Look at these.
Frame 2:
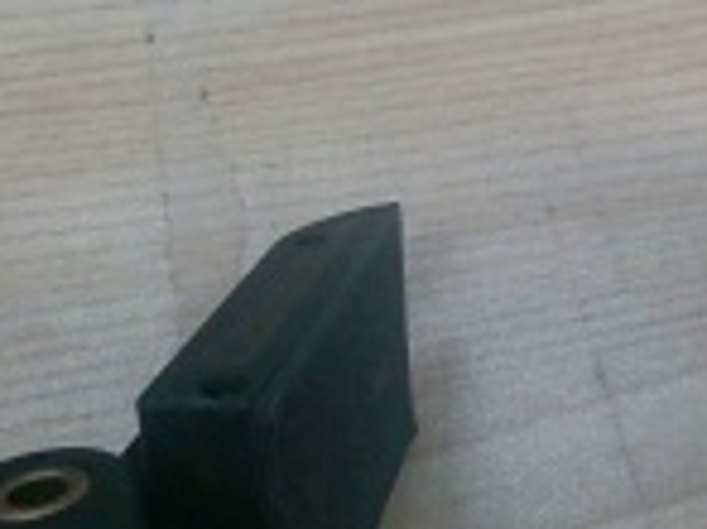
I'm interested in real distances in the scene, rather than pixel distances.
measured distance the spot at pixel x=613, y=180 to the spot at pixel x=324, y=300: 4.9 centimetres.
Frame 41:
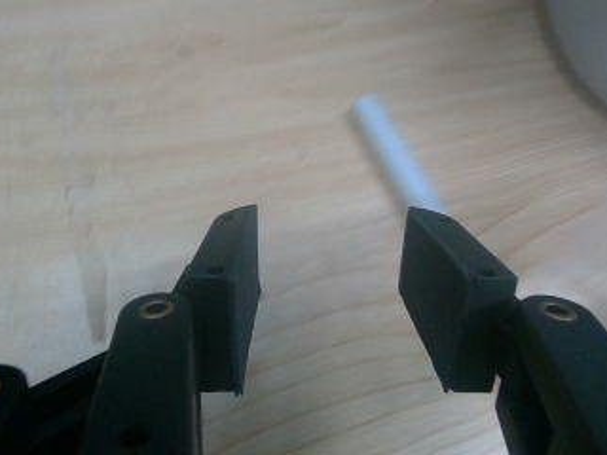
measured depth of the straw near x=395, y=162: 18.0 centimetres.
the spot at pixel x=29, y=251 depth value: 14.7 centimetres.
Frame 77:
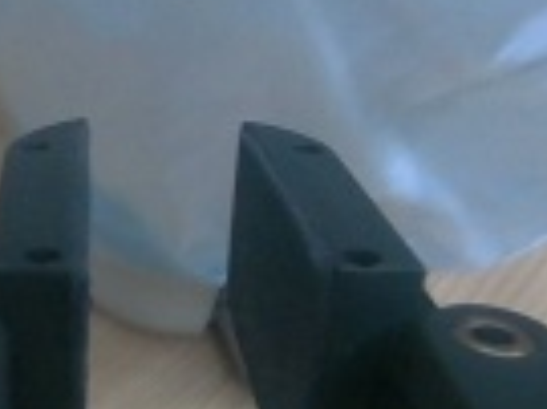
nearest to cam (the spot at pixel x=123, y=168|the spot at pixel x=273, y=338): The spot at pixel x=273, y=338.
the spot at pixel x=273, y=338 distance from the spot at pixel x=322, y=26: 8.5 centimetres.
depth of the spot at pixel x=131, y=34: 17.0 centimetres.
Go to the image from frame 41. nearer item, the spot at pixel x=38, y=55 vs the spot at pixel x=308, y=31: The spot at pixel x=38, y=55.
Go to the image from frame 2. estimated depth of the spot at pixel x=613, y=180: 11.6 centimetres.
